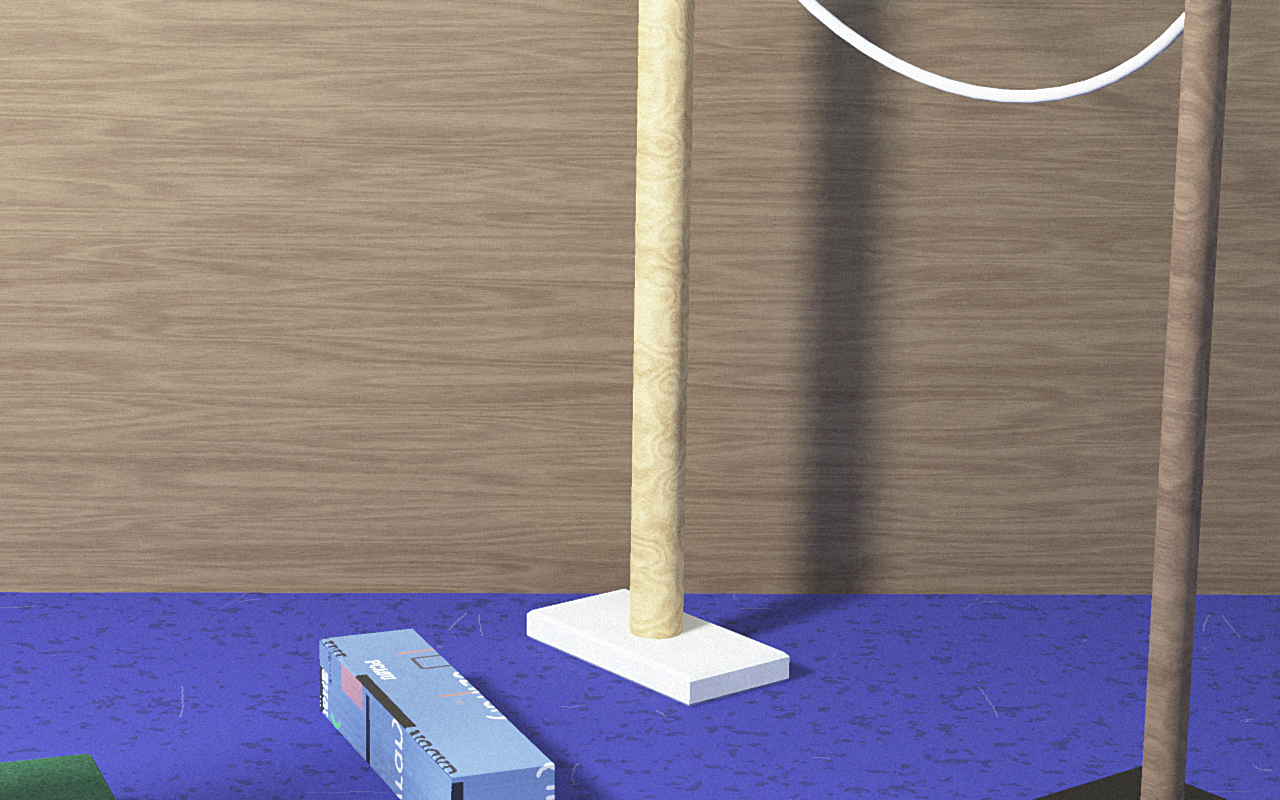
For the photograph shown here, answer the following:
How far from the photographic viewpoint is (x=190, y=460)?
5.686 ft

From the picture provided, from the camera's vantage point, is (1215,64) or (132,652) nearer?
(1215,64)

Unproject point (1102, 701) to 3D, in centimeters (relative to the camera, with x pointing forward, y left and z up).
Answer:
(161.1, -21.9, -14.3)

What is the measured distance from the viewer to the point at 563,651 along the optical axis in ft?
5.471

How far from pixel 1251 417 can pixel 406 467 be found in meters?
0.435

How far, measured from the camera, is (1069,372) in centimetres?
174.0

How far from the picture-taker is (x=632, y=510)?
1.637 m

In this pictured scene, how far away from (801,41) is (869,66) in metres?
0.036

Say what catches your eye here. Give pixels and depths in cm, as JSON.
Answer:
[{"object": "box", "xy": [425, 722], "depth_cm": 146.6}]

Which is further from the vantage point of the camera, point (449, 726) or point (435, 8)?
point (435, 8)

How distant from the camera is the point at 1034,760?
1.534 m

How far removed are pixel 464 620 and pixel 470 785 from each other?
1.015 ft

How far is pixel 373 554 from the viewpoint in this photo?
5.740ft

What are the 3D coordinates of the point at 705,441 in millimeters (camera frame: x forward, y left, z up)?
(1741, -34, -21)

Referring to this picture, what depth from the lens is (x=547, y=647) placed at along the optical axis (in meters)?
1.675

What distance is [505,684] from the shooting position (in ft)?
5.321

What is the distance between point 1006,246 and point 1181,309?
1.252ft

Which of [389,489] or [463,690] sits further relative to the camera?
[389,489]
